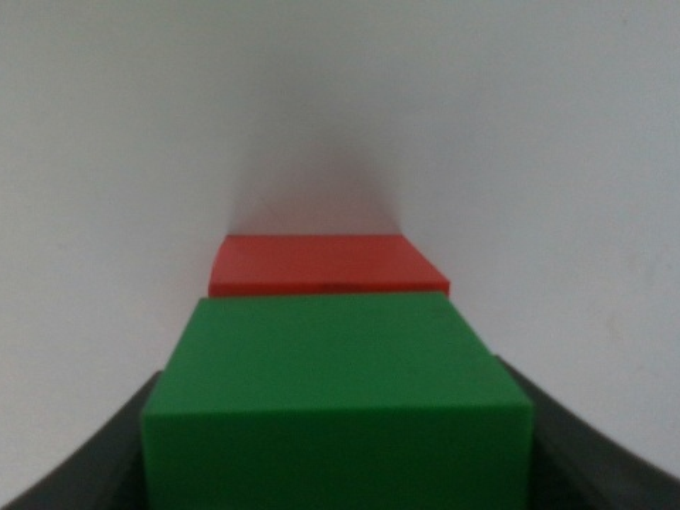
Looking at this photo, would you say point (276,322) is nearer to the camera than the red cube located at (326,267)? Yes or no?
yes
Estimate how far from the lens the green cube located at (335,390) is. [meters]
0.087 meters
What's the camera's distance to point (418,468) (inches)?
3.3 inches
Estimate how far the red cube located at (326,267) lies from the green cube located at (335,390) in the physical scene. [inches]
2.2 inches
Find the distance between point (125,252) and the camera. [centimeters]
16.7 centimeters
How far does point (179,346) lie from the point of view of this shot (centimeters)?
10.4 centimeters
